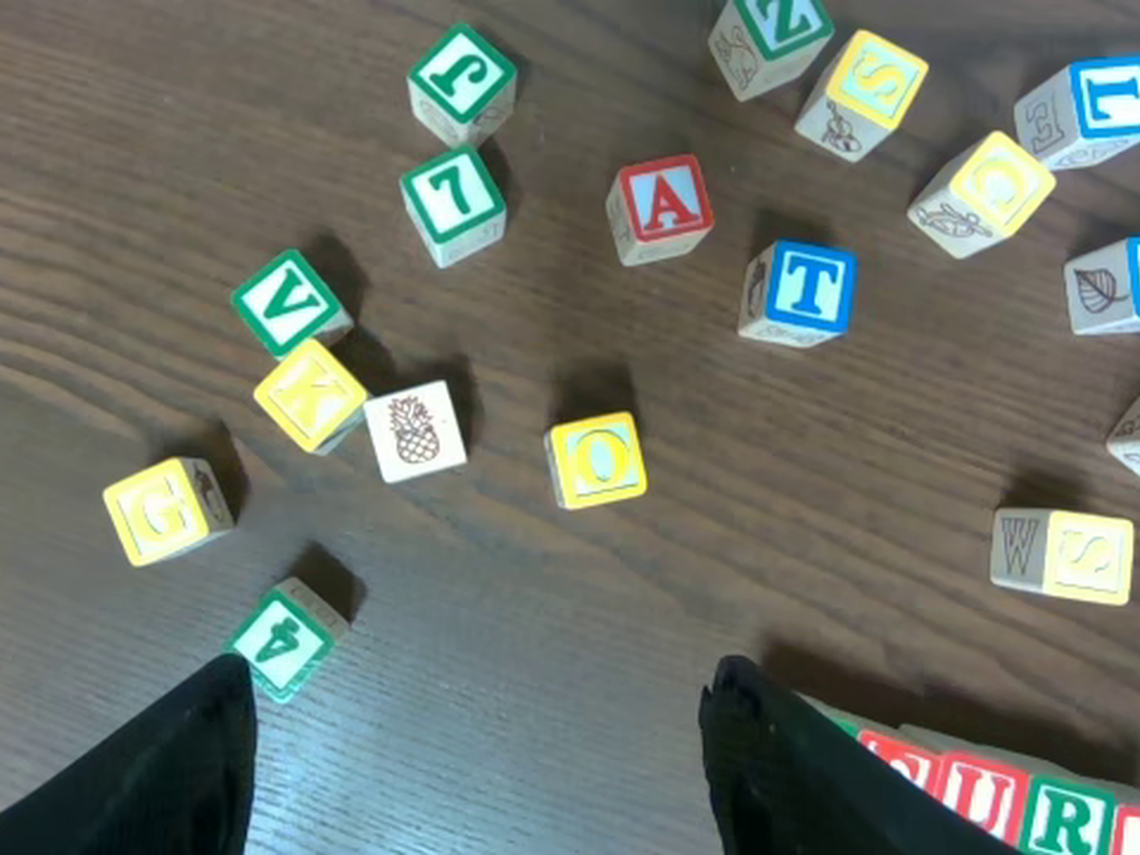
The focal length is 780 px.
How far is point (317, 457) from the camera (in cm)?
30.2
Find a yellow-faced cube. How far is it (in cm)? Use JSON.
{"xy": [592, 447], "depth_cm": 27.2}
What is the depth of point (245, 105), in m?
0.314
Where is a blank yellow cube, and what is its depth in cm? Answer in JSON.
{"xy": [312, 395], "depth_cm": 27.3}
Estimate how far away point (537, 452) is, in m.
0.302
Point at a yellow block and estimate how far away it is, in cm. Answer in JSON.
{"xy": [882, 72], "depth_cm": 28.2}
